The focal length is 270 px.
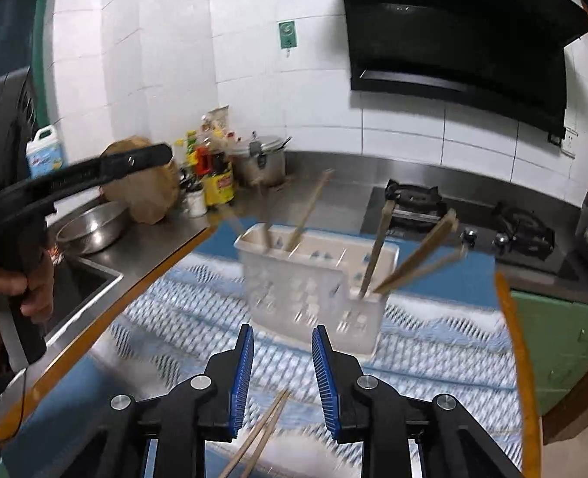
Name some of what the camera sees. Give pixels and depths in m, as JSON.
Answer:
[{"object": "basket", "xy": [311, 292], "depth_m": 0.305}, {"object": "cloth", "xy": [433, 353], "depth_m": 0.320}]

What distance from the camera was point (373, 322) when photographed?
0.296 m

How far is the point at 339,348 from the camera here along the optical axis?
1.090 ft

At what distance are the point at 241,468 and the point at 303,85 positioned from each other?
3.834 ft

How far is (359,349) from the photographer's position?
32.2 centimetres

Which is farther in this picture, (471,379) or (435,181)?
(435,181)

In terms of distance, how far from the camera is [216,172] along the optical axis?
0.843 metres

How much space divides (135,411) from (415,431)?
8.2 cm

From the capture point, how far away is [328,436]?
238 millimetres

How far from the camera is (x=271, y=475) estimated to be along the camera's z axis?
0.197 metres

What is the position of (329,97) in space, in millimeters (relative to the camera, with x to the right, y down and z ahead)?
(147, -571, 963)

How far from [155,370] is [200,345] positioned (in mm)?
82

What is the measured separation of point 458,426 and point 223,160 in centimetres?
90.4

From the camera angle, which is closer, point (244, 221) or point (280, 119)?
point (244, 221)

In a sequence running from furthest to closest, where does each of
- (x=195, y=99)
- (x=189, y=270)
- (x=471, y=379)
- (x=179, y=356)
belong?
(x=195, y=99) → (x=189, y=270) → (x=179, y=356) → (x=471, y=379)

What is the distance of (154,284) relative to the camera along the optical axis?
493 millimetres

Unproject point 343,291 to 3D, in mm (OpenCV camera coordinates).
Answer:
(55, 57, 287)

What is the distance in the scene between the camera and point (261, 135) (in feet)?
3.738
